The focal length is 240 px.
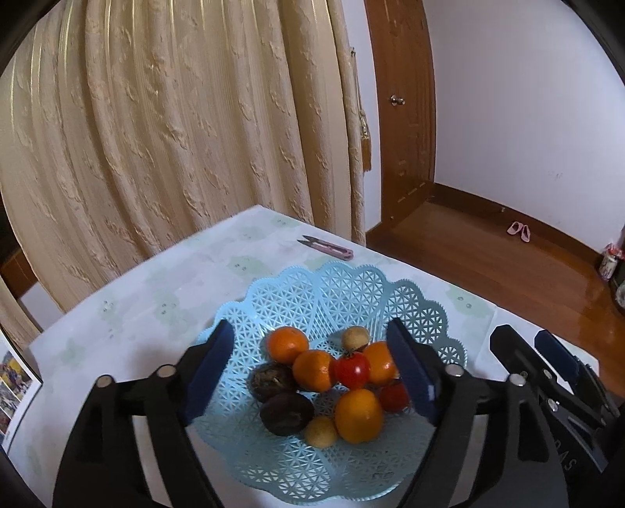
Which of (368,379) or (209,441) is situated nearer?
(209,441)

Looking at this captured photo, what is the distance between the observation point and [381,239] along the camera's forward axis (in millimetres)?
1666

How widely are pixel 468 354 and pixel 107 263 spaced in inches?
27.14

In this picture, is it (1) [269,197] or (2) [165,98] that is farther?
(1) [269,197]

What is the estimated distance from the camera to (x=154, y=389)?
0.06 m

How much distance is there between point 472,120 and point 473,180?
56.1 cm

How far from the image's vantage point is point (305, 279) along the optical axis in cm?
24.6

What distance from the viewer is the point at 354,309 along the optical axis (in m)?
0.24

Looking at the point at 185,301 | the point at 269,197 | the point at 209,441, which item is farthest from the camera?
the point at 269,197

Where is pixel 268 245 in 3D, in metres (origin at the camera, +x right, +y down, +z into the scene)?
(-0.068, -0.020, 0.388)

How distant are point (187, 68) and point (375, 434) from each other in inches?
32.16

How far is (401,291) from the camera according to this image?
0.21m

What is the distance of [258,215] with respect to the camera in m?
0.48

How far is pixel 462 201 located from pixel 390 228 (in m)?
0.94

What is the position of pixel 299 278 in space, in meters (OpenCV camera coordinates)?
(-0.012, 0.021, 0.245)

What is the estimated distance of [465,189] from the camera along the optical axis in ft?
6.08

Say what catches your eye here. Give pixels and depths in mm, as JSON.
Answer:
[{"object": "light blue lattice basket", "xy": [352, 289], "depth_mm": 239}, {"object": "door", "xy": [402, 98], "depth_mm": 1249}, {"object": "cream curtain", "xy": [176, 129], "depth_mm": 434}]

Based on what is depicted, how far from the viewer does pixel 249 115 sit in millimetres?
576
